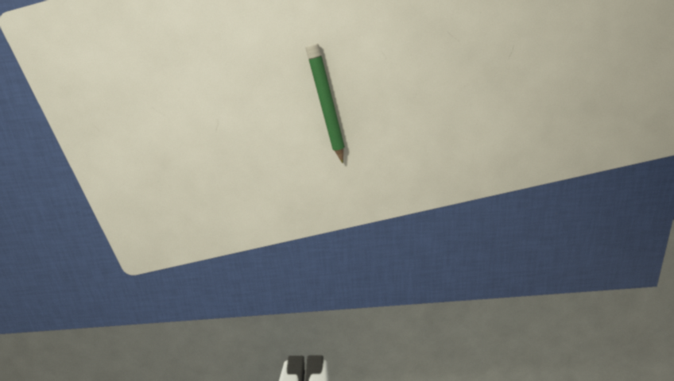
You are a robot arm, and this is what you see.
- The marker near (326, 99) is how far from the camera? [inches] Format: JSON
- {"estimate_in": 15.4}
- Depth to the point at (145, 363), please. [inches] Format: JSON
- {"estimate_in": 58.6}
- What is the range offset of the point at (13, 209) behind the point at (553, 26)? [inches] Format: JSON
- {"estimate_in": 2.4}
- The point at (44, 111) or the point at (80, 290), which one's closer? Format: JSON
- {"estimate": "point at (44, 111)"}
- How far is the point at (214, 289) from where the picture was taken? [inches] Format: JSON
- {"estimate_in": 18.9}
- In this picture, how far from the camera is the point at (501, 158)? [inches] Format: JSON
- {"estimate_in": 16.8}
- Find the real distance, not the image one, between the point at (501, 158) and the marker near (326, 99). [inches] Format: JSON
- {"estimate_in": 7.4}
